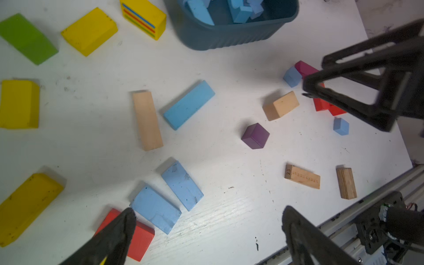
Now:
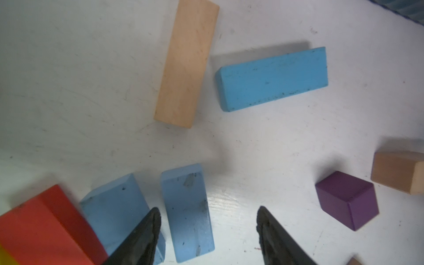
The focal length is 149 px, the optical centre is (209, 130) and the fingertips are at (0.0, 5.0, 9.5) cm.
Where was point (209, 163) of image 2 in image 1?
[181, 158]
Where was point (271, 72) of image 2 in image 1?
[186, 103]
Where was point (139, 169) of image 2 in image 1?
[149, 179]
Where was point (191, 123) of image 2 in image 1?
[163, 143]
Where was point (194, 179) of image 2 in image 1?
[176, 166]
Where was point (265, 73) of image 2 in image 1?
[184, 105]
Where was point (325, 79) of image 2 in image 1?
[212, 92]
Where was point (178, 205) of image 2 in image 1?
[175, 182]
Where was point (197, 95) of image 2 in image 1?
[159, 130]
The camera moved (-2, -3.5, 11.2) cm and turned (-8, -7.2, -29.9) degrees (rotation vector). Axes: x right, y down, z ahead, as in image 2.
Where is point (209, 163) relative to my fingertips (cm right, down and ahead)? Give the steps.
In image 1: (181, 158)
Lens distortion: small
Corrected for the turn = (181, 158) rotated by (8, 7.2, 29.9) degrees = (195, 125)
Shift in y = 125 - 163 = -38 px
Pixels from centre = 125 - 130 = -5 px
Depth = (focal length * move down - pixels from centre * move ahead) / shift = (149 * (-3.5) - (-5) * 11.2) / (-38) = (-521.5 - (-56)) / (-38) = -465.5 / (-38) = 12.2 cm
Right of the camera = (x - centre x) * depth / focal length = (209 - 209) * 12.2 / 149 = 0.0 cm
Down from the camera = (y - centre y) * depth / focal length = (163 - 130) * 12.2 / 149 = 2.7 cm
Offset = (right, down, depth) - fingertips = (0.0, 2.7, 12.2) - (0.0, 5.0, 9.5) = (0.0, -2.3, 2.7) cm
Between the fingers? no
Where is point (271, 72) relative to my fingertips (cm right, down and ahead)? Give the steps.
In image 1: (186, 103)
Lens distortion: small
Corrected for the turn = (186, 103) rotated by (8, 7.2, 29.9) degrees = (226, 78)
Shift in x = 226 - 271 = -45 px
Pixels from centre = 226 - 209 = 17 px
Depth = (focal length * move right - pixels from centre * move ahead) / shift = (149 * (-2) - 17 * 11.2) / (-45) = (-298 - 190.4) / (-45) = -488.4 / (-45) = 10.9 cm
Right of the camera ≈ 4.5 cm
Down from the camera ≈ -3.9 cm
Offset = (right, down, depth) - fingertips = (4.5, -3.9, 10.9) - (0.0, 5.0, 9.5) = (4.5, -8.9, 1.4) cm
Between the fingers? no
